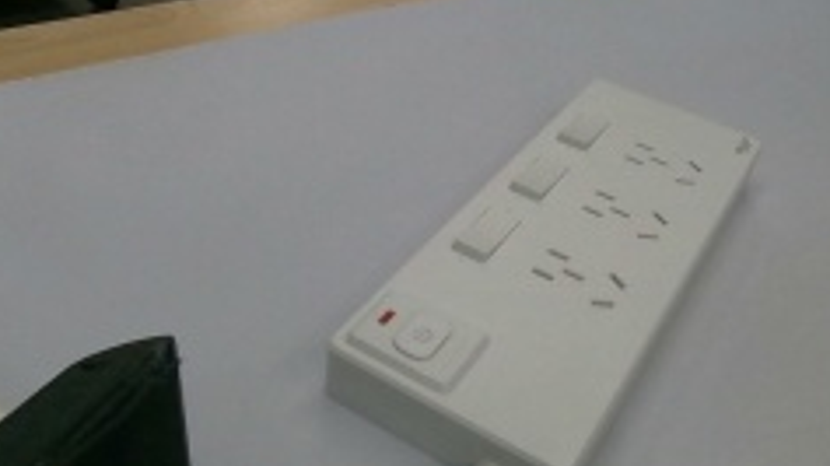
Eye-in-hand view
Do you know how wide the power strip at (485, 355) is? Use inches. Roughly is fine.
About 3 inches
